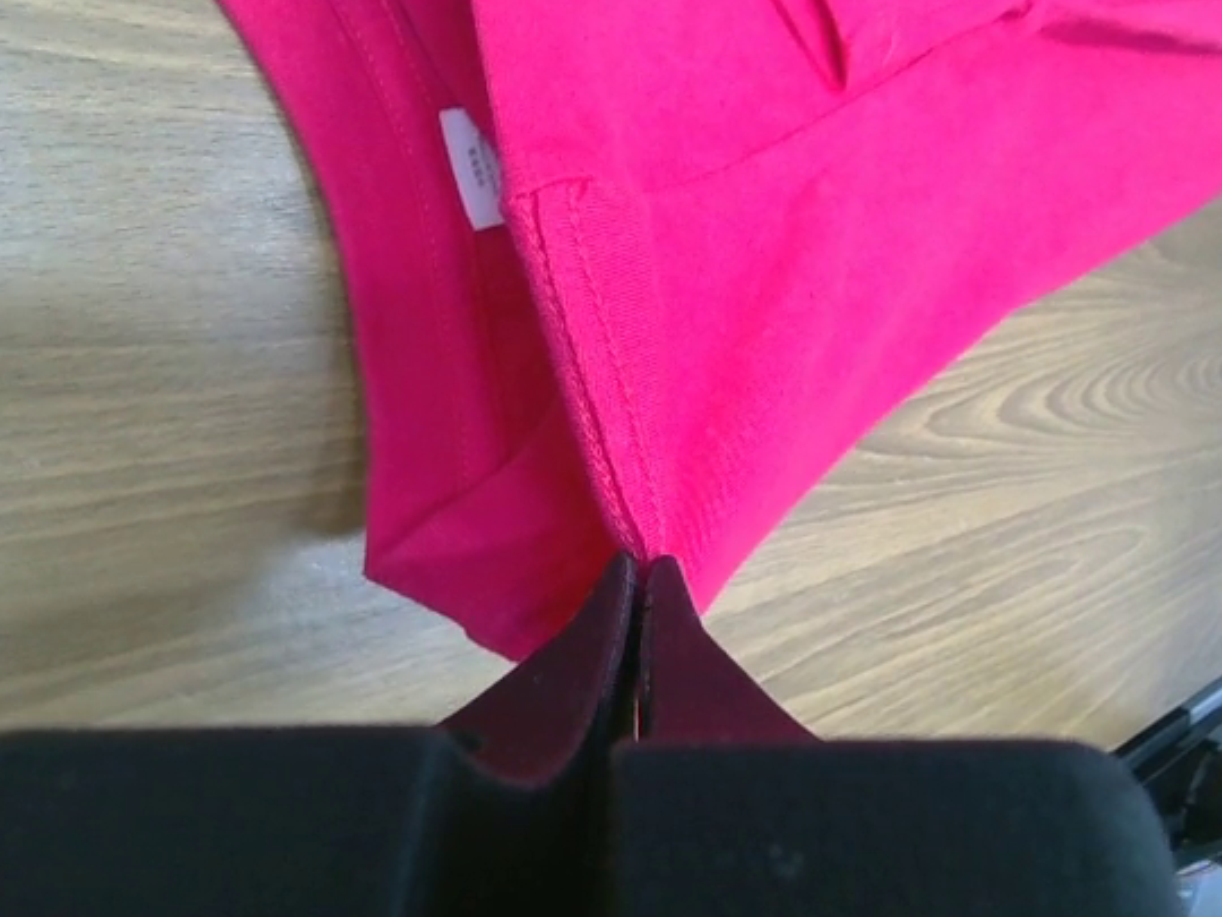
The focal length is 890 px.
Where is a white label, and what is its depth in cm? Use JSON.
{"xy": [471, 152], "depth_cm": 18.0}
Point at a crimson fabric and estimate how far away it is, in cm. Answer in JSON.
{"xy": [806, 141], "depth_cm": 24.3}
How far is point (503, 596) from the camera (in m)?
0.172
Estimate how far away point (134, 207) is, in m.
0.153
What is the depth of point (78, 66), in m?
0.145
